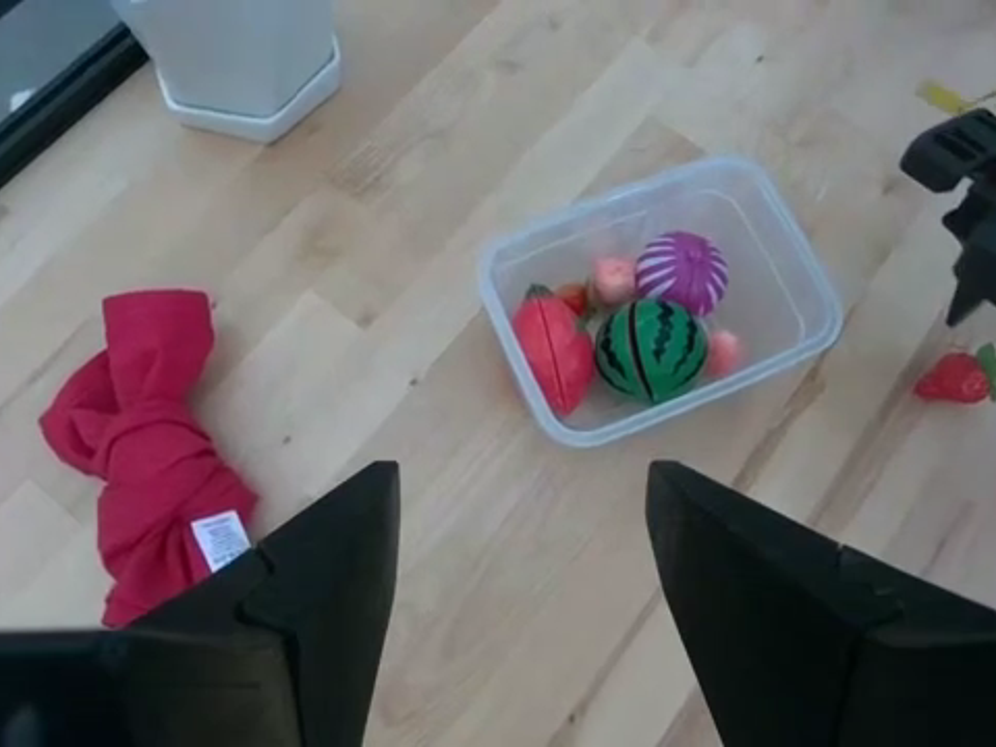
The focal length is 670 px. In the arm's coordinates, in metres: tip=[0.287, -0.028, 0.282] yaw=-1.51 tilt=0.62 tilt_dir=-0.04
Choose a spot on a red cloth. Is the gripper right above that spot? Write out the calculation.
Red cloth: at (119, 426)
Going straight down, the gripper lands at: (452, 548)
Offset right in the image ~ -0.177 m
Offset up in the image ~ 0.061 m
Image right, in the arm's axes = (cos(yaw), sin(yaw)) = (cos(-1.51), sin(-1.51)) = (0.061, -0.998)
Image up, in the arm's axes = (-sin(yaw), cos(yaw)) = (0.998, 0.061)
Move = offset right * image right + offset up * image up = -0.177 * (0.061, -0.998) + 0.061 * (0.998, 0.061) = (0.050, 0.180) m
Goal = tip + move = (0.287, -0.028) + (0.050, 0.180) = (0.337, 0.152) m
Length of the move = sqrt(0.050**2 + 0.180**2) = 0.187 m
Lined up (within 0.02 m)? 0.187 >= 0.02, so no
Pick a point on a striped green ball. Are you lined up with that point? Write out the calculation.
Striped green ball: at (654, 335)
Going straight down, the gripper lands at: (452, 548)
Offset right in the image ~ 0.107 m
Offset up in the image ~ 0.111 m
Image right, in the arm's axes = (cos(yaw), sin(yaw)) = (cos(-1.51), sin(-1.51)) = (0.061, -0.998)
Image up, in the arm's axes = (-sin(yaw), cos(yaw)) = (0.998, 0.061)
Move = offset right * image right + offset up * image up = 0.107 * (0.061, -0.998) + 0.111 * (0.998, 0.061) = (0.117, -0.100) m
Goal = tip + move = (0.287, -0.028) + (0.117, -0.100) = (0.404, -0.128) m
Length of the move = sqrt(0.117**2 + (-0.100)**2) = 0.154 m
Lined up (within 0.02 m)? 0.154 >= 0.02, so no
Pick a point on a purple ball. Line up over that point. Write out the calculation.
Purple ball: at (681, 262)
Going straight down, the gripper lands at: (452, 548)
Offset right in the image ~ 0.132 m
Offset up in the image ~ 0.162 m
Image right, in the arm's axes = (cos(yaw), sin(yaw)) = (cos(-1.51), sin(-1.51)) = (0.061, -0.998)
Image up, in the arm's axes = (-sin(yaw), cos(yaw)) = (0.998, 0.061)
Move = offset right * image right + offset up * image up = 0.132 * (0.061, -0.998) + 0.162 * (0.998, 0.061) = (0.170, -0.122) m
Goal = tip + move = (0.287, -0.028) + (0.170, -0.122) = (0.457, -0.150) m
Length of the move = sqrt(0.170**2 + (-0.122)**2) = 0.209 m
Lined up to begin with (within 0.02 m)? 0.209 >= 0.02, so no
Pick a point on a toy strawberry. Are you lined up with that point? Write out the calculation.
Toy strawberry: at (967, 380)
Going straight down, the gripper lands at: (452, 548)
Offset right in the image ~ 0.307 m
Offset up in the image ~ 0.096 m
Image right, in the arm's axes = (cos(yaw), sin(yaw)) = (cos(-1.51), sin(-1.51)) = (0.061, -0.998)
Image up, in the arm's axes = (-sin(yaw), cos(yaw)) = (0.998, 0.061)
Move = offset right * image right + offset up * image up = 0.307 * (0.061, -0.998) + 0.096 * (0.998, 0.061) = (0.115, -0.301) m
Goal = tip + move = (0.287, -0.028) + (0.115, -0.301) = (0.402, -0.329) m
Length of the move = sqrt(0.115**2 + (-0.301)**2) = 0.322 m
Lined up (within 0.02 m)? 0.322 >= 0.02, so no
